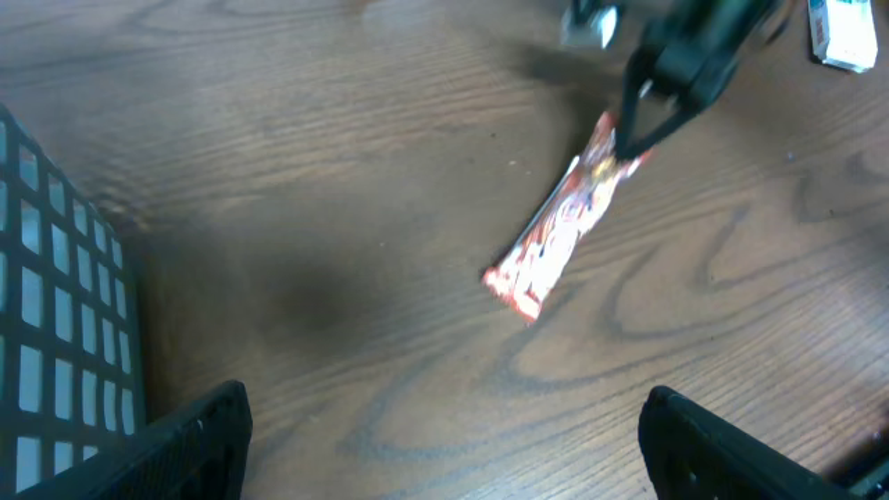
1. How far is the red snack packet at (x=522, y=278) laterally from where the fingertips are?
My estimate is 6.1 centimetres to the right.
2. Is the grey basket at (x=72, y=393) inside 30 centimetres of the manipulator's finger tips? Write 1 for yes and 0 for no.
1
3. How far must you still advance to be level with the red snack packet?
About 24.7 centimetres, forward only.
